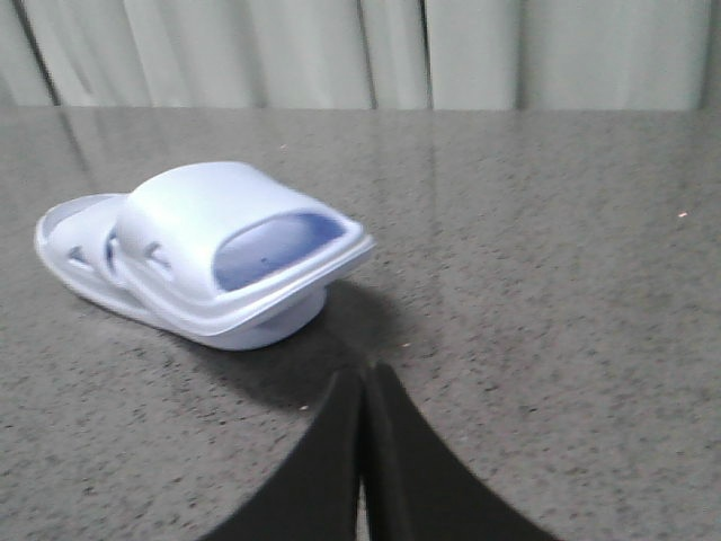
How far back is the surface at (637, 206) relative to the surface at (348, 461), as seen by the camera?
A. 77.0 inches
B. 41.7 inches
C. 22.6 inches
D. 12.3 inches
D
How far back is the surface at (430, 386) relative to the surface at (509, 476), as seen by the camera?
A. 0.9 inches
B. 0.5 inches
C. 1.9 inches
C
How far back is the surface at (55, 369) relative to the surface at (46, 507), as seen by the camera?
A. 9.2 inches
B. 2.0 inches
C. 5.5 inches
D. 3.3 inches
D
If I'm looking through this camera, how far away is the surface at (418, 196)?
A. 17.9 inches
B. 38.1 inches
A
What's the spatial distance between the surface at (637, 206) and the surface at (348, 461)?
A. 7.8 inches
B. 4.1 inches
C. 14.7 inches
D. 2.2 inches
C
What is the distance between the surface at (46, 507) and the surface at (55, 369), measured point to point?
A. 2.4 inches
B. 4.1 inches
C. 1.4 inches
B
What's the length of the vector from the surface at (418, 196) to the surface at (430, 386)?
A. 8.4 inches
B. 15.1 inches
A
